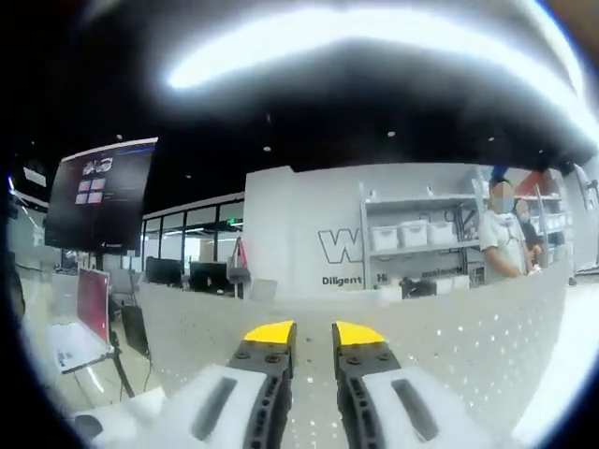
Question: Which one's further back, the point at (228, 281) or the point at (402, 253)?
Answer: The point at (228, 281) is farther.

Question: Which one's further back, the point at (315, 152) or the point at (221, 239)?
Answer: The point at (221, 239) is farther.

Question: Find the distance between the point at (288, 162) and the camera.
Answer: The point at (288, 162) sits about 9.1 ft away.

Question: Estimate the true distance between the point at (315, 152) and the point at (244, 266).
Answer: Estimated: 6.1 ft.

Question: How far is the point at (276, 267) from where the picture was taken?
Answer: That's 8.5 ft.

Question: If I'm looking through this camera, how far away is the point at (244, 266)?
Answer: 8.6 ft.

